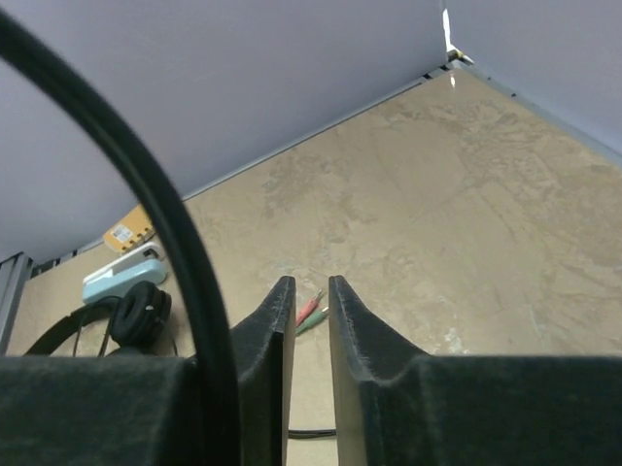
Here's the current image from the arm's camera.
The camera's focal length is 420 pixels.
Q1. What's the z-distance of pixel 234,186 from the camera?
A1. 59.4 cm

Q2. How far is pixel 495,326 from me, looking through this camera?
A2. 33.7 cm

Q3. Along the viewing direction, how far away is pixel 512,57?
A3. 53.1 cm

